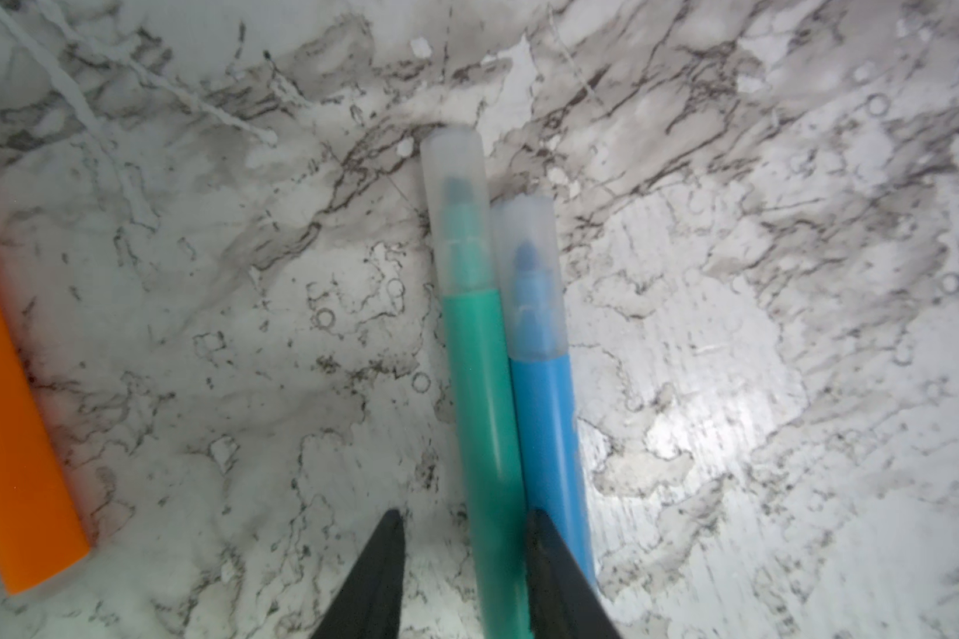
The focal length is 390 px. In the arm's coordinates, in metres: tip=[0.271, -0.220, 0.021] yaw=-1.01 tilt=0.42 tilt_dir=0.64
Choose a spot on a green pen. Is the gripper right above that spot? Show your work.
Green pen: pixel (484, 411)
Where the gripper would land: (461, 516)
Offset right in the picture ≈ 0.006 m
Offset up in the picture ≈ 0.027 m
Picture right, in the arm's axes = (cos(yaw), sin(yaw)) = (cos(-1.01), sin(-1.01)) = (0.532, -0.847)
Picture up, in the arm's axes = (-sin(yaw), cos(yaw)) = (0.847, 0.532)
Move = offset right * picture right + offset up * picture up = 0.006 * (0.532, -0.847) + 0.027 * (0.847, 0.532) = (0.026, 0.009) m
Target = tip + move = (0.271, -0.220) + (0.026, 0.009) = (0.297, -0.211) m
Distance to move = sqrt(0.026^2 + 0.009^2) = 0.028 m
Lined up (within 0.02 m)? 0.028 >= 0.02, so no
